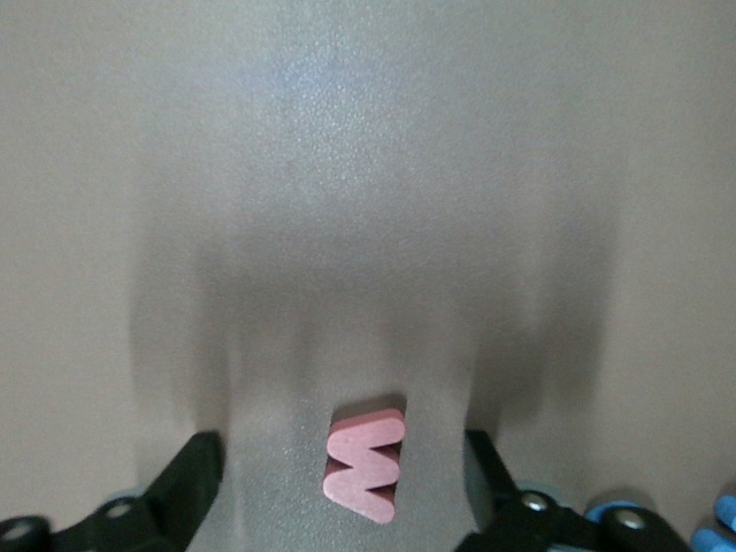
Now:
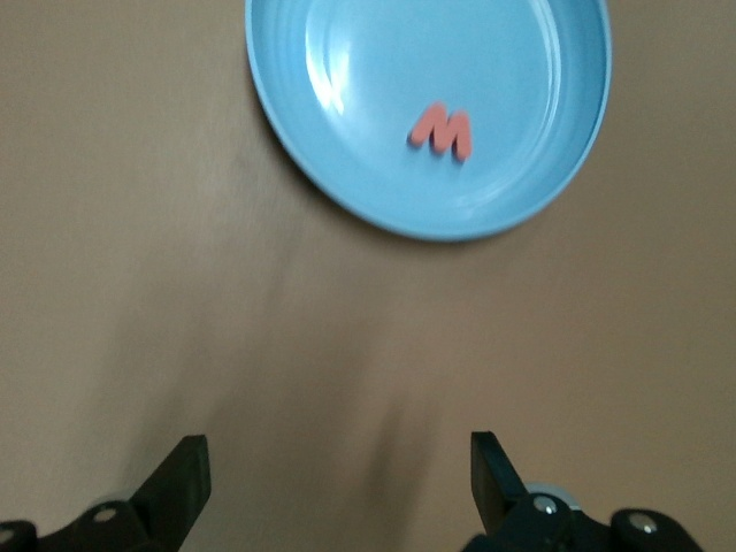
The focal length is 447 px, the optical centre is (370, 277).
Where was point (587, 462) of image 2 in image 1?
out of view
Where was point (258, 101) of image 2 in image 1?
out of view
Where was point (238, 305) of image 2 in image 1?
out of view
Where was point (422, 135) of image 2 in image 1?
out of view
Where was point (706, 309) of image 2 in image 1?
out of view
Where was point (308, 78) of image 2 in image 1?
out of view
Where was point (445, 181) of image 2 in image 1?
out of view
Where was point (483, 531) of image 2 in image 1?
on the gripper
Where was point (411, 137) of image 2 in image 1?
out of view
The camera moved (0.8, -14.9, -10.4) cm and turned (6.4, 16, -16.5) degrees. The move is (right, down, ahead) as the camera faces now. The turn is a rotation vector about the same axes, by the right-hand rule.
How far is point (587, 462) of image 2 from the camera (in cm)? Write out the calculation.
Same point in image 1: out of view, so can't triangulate
Estimated depth ≈ 28.7 cm
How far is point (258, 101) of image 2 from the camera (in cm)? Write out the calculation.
Same point in image 1: out of view, so can't triangulate
Estimated depth ≈ 22.9 cm
